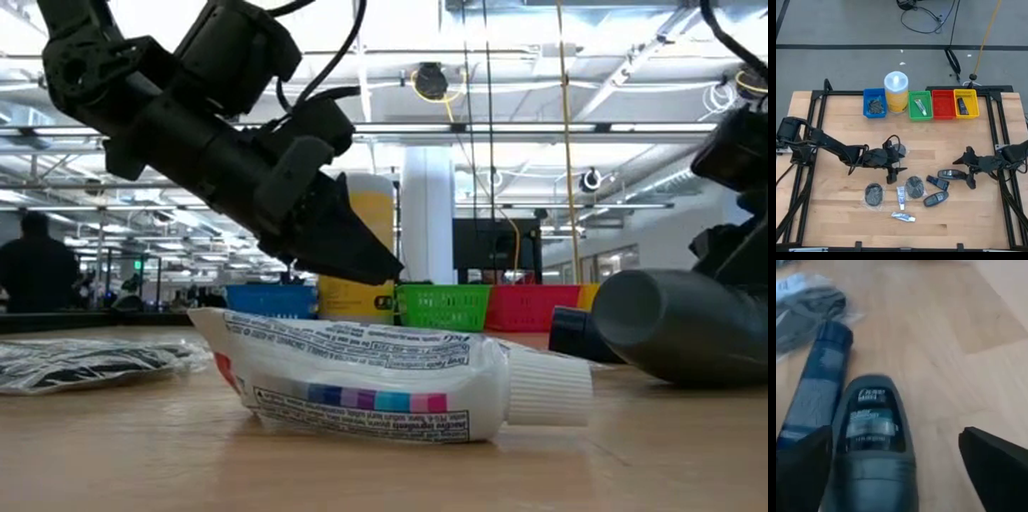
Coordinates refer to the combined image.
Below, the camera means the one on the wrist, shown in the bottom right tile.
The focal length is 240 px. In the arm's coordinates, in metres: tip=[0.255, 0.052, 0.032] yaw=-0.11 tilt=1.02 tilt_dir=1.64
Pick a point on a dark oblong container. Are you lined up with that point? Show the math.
Dark oblong container: at (875, 443)
Spot straight below the gripper: (898, 442)
Error right in the image ≈ -0.011 m
Error up in the image ≈ 0.000 m
Image right, in the arm's axes = (cos(yaw), sin(yaw)) = (cos(-0.11), sin(-0.11)) = (0.994, -0.110)
Image up, in the arm's axes = (-sin(yaw), cos(yaw)) = (0.110, 0.994)
Move = error right × image right + error up × image up = -0.011 × (0.994, -0.110) + 0.000 × (0.110, 0.994) = (-0.011, 0.001) m
Target = tip + move = (0.255, 0.052) + (-0.011, 0.001) = (0.244, 0.053) m
Length of the move = √((-0.011)² + 0.001²) = 0.011 m
Lined up (within 0.02 m)? 0.011 < 0.02, so yes
